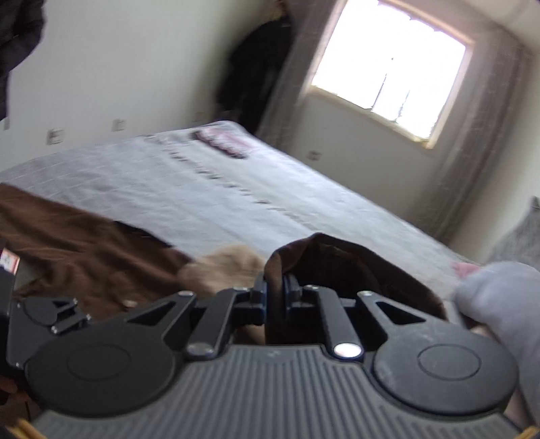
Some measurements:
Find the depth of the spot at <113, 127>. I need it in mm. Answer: 1319 mm
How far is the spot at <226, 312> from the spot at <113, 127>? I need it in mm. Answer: 1724 mm
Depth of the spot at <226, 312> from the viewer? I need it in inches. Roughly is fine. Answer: 3 in
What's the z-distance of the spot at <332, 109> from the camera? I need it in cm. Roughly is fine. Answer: 214 cm
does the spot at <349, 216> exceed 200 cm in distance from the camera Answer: No
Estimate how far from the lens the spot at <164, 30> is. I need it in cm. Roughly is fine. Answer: 119 cm
